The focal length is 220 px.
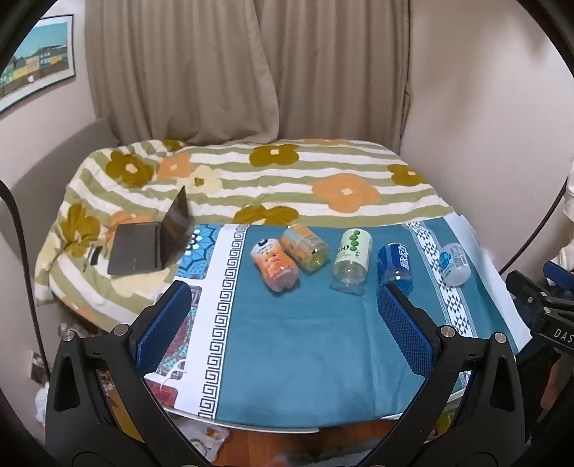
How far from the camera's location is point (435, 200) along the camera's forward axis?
79.7 centimetres

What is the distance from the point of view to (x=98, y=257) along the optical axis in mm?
628

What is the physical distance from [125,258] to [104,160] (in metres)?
0.644

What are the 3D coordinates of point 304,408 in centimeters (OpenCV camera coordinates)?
(2.6, 25.9, 22.2)

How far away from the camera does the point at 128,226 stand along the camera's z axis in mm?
755

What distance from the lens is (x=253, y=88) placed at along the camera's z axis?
114.7 cm

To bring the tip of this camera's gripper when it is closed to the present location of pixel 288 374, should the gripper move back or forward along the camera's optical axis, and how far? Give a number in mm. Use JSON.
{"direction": "forward", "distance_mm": 133}

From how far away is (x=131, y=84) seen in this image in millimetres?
985

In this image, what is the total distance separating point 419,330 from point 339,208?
31.40 inches

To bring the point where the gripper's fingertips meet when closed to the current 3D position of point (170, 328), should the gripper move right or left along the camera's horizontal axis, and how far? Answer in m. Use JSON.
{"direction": "left", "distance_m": 0.050}

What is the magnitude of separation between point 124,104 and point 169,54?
47.8 centimetres

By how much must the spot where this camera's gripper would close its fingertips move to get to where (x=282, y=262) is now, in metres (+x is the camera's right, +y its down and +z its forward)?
(-0.005, 0.033, 0.223)

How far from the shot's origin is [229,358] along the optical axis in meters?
0.281

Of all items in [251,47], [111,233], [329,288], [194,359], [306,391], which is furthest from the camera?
[251,47]

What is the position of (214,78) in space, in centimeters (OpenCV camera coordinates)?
(-43.7, -86.8, 110.8)

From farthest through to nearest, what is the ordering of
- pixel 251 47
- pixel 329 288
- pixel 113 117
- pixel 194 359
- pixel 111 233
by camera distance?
pixel 113 117 → pixel 251 47 → pixel 111 233 → pixel 329 288 → pixel 194 359

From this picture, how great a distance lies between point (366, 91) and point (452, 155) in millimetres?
727

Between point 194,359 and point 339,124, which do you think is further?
point 339,124

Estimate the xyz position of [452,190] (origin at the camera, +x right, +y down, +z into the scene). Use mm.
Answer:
(890, -157, 929)

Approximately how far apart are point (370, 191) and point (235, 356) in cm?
84.7

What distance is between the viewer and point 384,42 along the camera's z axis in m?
0.998

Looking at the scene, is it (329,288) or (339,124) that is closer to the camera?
(329,288)

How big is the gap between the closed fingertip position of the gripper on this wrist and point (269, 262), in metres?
0.232

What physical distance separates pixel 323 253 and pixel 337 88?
1300 mm

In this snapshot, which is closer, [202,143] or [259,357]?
[259,357]

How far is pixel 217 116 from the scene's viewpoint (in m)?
1.288

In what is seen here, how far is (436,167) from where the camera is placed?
1037 mm
